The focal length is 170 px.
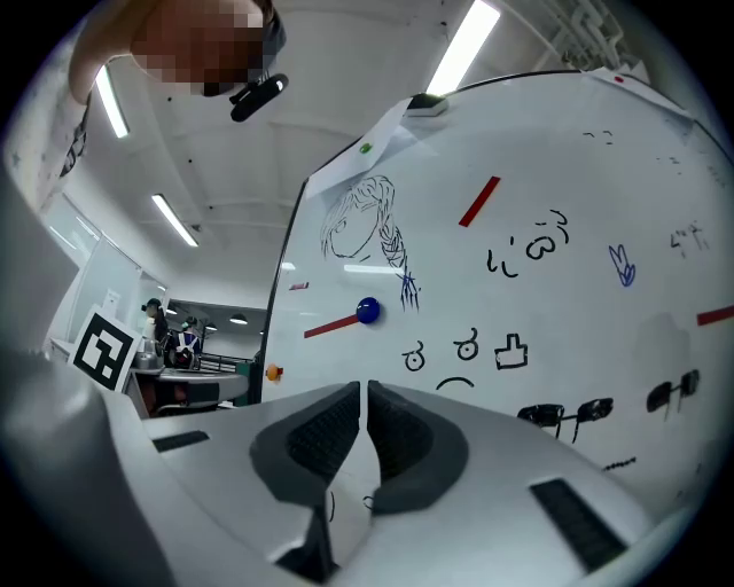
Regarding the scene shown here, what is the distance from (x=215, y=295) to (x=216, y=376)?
14.155 feet

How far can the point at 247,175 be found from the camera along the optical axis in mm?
2005

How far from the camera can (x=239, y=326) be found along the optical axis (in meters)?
3.642

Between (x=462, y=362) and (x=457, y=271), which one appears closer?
(x=462, y=362)

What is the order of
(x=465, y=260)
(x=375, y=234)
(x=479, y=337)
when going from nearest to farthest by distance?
(x=479, y=337)
(x=465, y=260)
(x=375, y=234)

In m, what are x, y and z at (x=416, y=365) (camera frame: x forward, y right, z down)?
(0.143, 0.044, 0.063)

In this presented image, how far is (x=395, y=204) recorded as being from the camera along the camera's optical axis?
0.224m

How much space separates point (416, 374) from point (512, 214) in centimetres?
17.6

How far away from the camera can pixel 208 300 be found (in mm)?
3031

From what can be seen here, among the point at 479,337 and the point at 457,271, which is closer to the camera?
the point at 479,337

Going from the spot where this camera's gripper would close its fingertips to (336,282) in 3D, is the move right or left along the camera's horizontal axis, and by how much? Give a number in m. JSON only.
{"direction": "left", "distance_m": 0.035}

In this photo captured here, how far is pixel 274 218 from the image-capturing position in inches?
110.43

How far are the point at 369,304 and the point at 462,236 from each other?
4.62 inches

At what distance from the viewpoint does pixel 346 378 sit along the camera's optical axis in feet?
0.588

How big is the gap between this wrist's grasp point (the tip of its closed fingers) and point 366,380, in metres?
0.069

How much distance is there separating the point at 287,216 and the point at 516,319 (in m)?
3.448

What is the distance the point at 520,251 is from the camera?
118mm

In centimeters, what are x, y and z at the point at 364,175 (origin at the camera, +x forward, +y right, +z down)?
(30.3, -0.5, -23.4)

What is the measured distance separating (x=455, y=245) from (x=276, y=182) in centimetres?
308.8

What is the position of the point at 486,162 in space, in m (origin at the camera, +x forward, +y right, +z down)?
(0.159, 0.150, -0.165)

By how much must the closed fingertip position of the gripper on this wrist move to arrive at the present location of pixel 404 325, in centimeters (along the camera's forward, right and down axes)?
(5.6, 4.3, -2.3)

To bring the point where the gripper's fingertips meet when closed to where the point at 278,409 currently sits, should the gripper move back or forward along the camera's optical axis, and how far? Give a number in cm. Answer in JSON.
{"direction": "back", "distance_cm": 4.0}

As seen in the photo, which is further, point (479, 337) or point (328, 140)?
point (328, 140)

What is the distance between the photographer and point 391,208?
226 mm

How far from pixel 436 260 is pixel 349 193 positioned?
0.243m

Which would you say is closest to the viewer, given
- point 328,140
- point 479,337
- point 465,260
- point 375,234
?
point 479,337

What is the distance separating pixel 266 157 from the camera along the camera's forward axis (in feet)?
6.110
